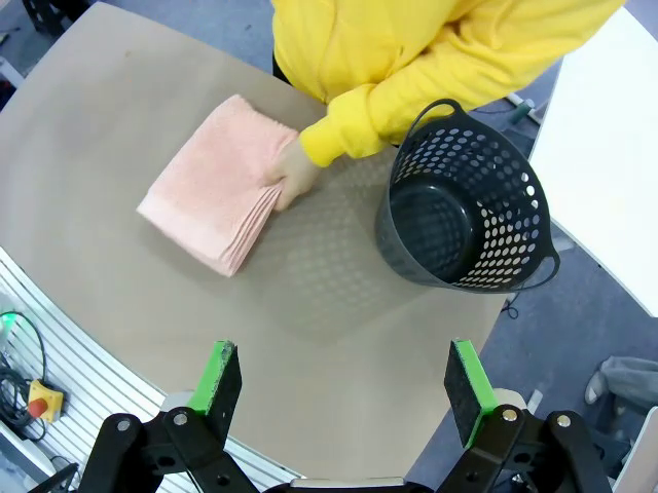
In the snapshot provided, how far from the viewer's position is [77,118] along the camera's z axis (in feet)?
2.032

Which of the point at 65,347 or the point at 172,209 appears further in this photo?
the point at 65,347

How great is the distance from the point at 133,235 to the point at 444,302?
1.886 feet

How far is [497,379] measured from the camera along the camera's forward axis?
1.553 metres

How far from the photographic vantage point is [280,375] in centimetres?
59.8

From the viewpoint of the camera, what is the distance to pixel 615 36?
0.826 meters

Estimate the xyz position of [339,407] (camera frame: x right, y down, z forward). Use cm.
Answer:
(1.6, 26.3, 60.1)

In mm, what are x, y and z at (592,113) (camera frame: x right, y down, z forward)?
(689, -370, 755)

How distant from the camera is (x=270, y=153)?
60.2 centimetres

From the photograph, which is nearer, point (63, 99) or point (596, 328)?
point (63, 99)

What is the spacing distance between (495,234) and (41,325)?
3.262 ft

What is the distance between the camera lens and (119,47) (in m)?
0.650

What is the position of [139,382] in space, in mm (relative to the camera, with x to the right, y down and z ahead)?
(-411, 277, 694)

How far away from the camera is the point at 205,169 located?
0.580 meters

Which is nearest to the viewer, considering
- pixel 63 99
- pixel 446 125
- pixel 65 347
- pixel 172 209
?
pixel 446 125

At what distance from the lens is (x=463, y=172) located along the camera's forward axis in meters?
0.610

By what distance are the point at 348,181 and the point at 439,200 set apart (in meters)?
0.176

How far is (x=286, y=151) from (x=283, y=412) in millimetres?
427

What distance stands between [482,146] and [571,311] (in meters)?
1.569

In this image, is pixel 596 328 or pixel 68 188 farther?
pixel 596 328

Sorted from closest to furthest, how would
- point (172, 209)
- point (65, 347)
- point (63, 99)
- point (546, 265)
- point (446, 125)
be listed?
point (446, 125), point (172, 209), point (63, 99), point (65, 347), point (546, 265)

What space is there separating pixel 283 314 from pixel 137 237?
297mm

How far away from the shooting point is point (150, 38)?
0.661 meters
